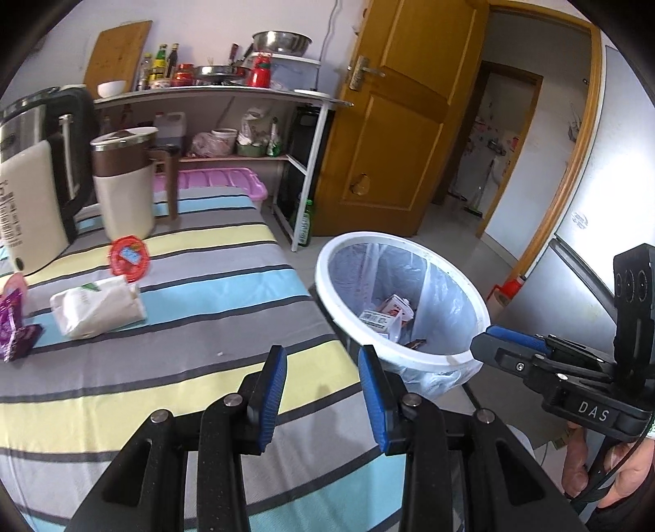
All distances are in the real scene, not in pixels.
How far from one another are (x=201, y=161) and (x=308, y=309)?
109.9 cm

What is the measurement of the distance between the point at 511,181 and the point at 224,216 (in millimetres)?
2564

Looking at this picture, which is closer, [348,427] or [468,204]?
[348,427]

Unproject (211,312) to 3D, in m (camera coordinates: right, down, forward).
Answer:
(-0.101, 0.024, 0.207)

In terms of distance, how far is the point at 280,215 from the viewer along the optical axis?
1.361 m

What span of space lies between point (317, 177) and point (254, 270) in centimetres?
104.0

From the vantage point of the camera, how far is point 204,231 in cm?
29.8

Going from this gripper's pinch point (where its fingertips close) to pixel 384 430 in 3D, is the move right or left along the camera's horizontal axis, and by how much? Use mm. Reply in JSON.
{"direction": "right", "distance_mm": 19}

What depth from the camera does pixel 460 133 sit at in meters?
2.165

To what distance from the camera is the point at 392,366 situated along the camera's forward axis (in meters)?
0.227

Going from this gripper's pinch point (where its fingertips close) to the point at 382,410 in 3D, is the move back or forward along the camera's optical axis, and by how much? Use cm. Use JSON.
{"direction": "back", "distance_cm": 5.6}

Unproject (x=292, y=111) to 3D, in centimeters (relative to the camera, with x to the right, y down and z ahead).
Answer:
(-16.9, -92.3, 108.7)

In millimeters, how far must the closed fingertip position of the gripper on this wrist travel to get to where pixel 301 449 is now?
74

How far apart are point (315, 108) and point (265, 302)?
1264 millimetres

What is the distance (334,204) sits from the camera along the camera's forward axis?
1261mm

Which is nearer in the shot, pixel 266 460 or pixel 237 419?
pixel 237 419

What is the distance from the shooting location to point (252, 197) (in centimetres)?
85.4

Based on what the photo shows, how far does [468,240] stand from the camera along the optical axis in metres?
2.109

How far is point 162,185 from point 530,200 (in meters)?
2.718

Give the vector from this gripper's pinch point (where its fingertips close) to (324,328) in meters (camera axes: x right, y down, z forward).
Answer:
(0.000, 0.004, 0.097)

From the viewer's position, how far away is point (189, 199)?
0.354 metres

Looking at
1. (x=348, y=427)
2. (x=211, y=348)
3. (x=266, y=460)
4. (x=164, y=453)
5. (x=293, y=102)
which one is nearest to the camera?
(x=164, y=453)

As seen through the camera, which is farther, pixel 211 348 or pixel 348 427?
pixel 211 348

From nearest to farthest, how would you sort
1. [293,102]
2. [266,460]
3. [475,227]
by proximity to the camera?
[266,460]
[293,102]
[475,227]

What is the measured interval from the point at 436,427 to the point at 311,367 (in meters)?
0.139

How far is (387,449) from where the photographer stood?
0.066 m

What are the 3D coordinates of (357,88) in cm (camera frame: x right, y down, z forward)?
(14.8, -87.9, 85.9)
